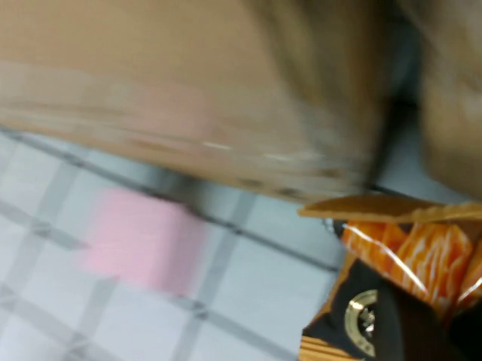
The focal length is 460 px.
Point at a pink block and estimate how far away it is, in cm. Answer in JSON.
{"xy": [144, 240], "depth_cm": 18.6}
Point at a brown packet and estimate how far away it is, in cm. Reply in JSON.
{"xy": [422, 244], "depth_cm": 10.2}
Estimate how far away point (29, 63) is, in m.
0.113
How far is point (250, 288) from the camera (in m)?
0.201
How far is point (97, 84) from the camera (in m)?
0.114
